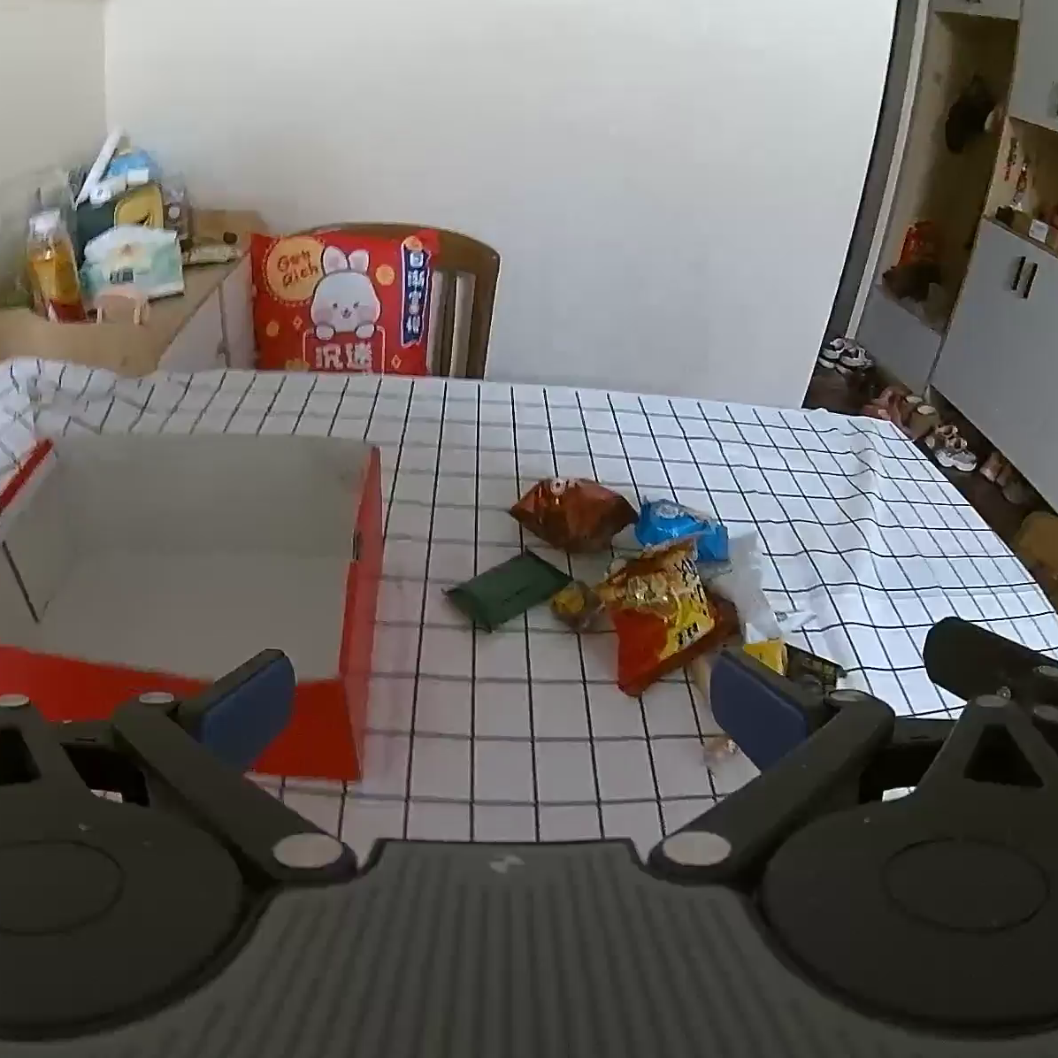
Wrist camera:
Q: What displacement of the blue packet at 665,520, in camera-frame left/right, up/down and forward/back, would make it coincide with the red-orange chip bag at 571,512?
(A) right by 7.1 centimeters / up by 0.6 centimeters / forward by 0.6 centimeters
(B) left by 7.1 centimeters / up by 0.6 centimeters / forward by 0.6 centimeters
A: B
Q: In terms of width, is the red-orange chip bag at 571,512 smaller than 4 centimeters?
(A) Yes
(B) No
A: B
